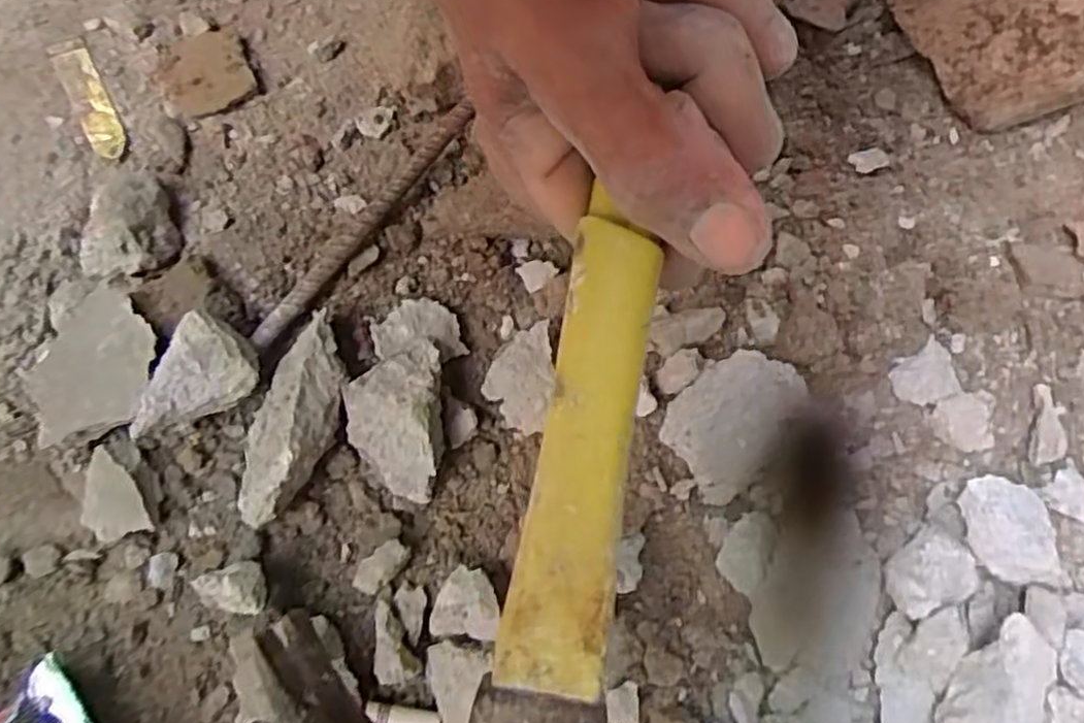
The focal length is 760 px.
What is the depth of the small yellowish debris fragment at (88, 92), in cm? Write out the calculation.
Edge pixels: (63, 42), (118, 160)
True size: about 5.6 cm
Size in pixels = sqrt((118 - 63)^2 + (160 - 42)^2) = 130 px
Depth = focal length * true size / size in pixels = 760 * 5.6 / 130 = 32.7 cm
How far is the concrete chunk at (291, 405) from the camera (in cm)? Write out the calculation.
Edge pixels: (333, 332), (244, 523)
True size: about 7.7 cm
Size in pixels = sqrt((333 - 244)^2 + (523 - 332)^2) = 211 px
Depth = focal length * true size / size in pixels = 760 * 7.7 / 211 = 27.7 cm
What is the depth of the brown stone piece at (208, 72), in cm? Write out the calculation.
Edge pixels: (161, 91), (247, 57)
True size: about 4.0 cm
Size in pixels = sqrt((247 - 161)^2 + (91 - 57)^2) = 92 px
Depth = focal length * true size / size in pixels = 760 * 4.0 / 92 = 33.0 cm
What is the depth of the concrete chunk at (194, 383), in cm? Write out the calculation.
Edge pixels: (200, 311), (135, 439)
True size: about 5.2 cm
Size in pixels = sqrt((200 - 135)^2 + (439 - 311)^2) = 144 px
Depth = focal length * true size / size in pixels = 760 * 5.2 / 144 = 27.4 cm
